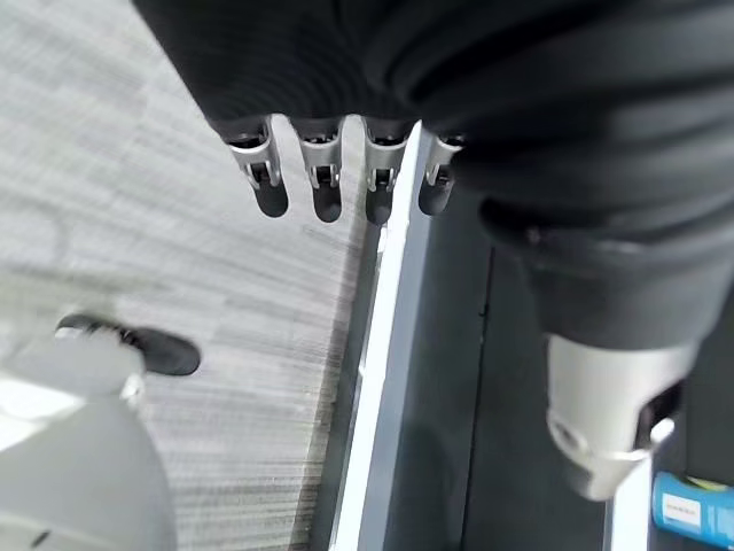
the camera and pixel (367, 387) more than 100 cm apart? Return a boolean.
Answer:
false
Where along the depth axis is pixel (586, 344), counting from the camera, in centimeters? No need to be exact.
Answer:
6 cm, roughly.
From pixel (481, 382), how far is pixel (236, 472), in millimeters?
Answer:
roughly 518 mm
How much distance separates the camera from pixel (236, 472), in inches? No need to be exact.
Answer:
Estimated at 25 in.
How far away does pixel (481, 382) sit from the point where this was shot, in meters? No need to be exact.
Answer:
It's 0.80 m away.
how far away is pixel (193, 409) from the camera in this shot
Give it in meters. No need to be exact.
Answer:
The depth is 0.60 m.
